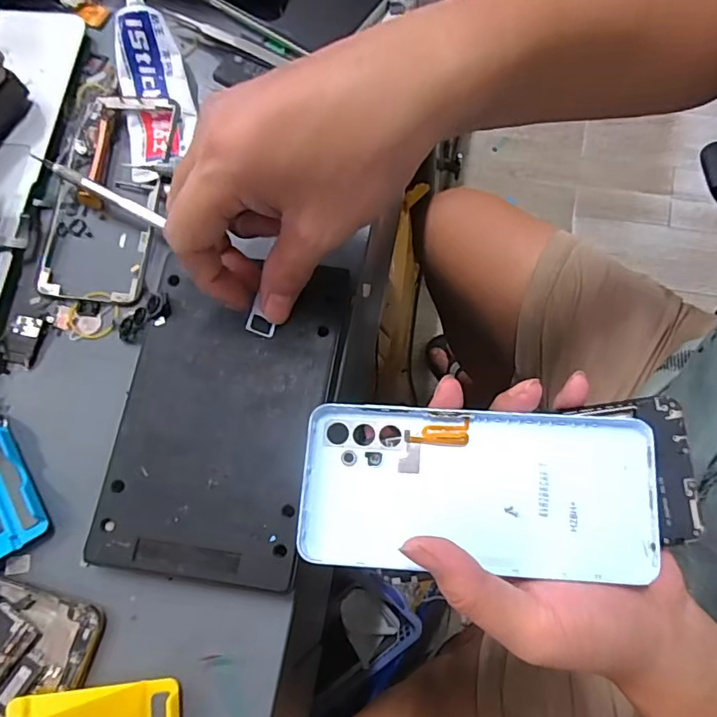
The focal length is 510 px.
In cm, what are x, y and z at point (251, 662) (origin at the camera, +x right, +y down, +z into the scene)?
(-5.4, 15.5, 24.6)

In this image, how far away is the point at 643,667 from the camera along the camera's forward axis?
200 mm

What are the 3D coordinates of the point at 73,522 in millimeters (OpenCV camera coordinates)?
(-155, 91, 282)

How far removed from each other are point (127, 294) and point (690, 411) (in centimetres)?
37.7

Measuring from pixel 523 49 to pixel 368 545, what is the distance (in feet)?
0.747

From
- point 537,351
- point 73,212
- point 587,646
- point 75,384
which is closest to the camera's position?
point 587,646

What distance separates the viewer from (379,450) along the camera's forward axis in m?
0.246

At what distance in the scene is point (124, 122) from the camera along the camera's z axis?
1.205 feet

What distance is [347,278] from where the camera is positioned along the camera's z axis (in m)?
0.301

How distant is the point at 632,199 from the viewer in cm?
112.0

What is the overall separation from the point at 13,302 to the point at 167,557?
0.632ft

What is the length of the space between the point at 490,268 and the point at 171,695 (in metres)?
0.488

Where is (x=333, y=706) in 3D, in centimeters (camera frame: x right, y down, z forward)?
(-3.4, 47.4, 64.3)

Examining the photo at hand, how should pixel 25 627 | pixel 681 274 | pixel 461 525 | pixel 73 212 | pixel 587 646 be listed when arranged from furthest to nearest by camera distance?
pixel 681 274
pixel 73 212
pixel 25 627
pixel 461 525
pixel 587 646

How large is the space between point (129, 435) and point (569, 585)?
23.4 cm

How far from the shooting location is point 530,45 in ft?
0.741

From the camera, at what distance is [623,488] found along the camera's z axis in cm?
22.6

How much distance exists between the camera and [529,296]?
0.523 metres

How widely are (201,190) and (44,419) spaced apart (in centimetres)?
17.8

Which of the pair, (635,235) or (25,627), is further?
(635,235)

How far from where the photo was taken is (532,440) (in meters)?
0.238

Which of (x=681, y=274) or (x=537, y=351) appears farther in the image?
(x=681, y=274)

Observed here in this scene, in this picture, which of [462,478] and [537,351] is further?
[537,351]
